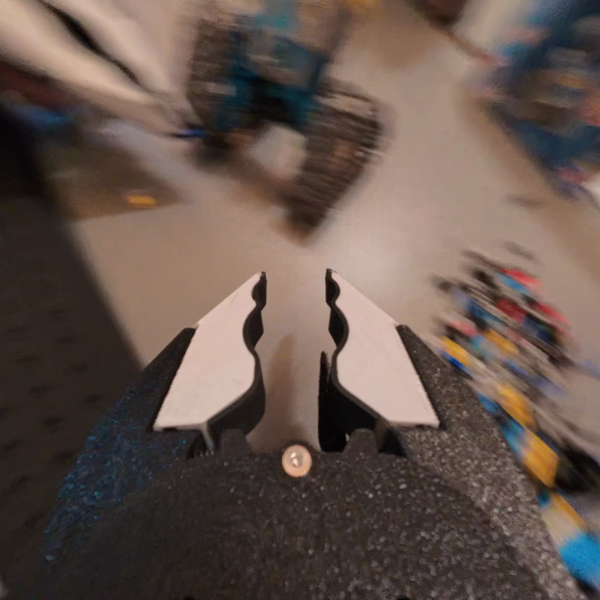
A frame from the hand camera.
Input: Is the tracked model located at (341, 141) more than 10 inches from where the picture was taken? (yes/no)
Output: No.
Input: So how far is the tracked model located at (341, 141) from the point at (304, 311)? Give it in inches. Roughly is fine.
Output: About 5 inches apart.
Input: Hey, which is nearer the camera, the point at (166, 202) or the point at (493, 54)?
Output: It looks like the point at (166, 202) is nearer.
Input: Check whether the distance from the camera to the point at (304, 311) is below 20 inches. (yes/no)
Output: Yes.
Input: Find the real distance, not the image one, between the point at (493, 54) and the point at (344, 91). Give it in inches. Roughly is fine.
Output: Roughly 10 inches in a straight line.
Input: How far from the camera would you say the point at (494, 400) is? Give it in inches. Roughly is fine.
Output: 7 inches, roughly.
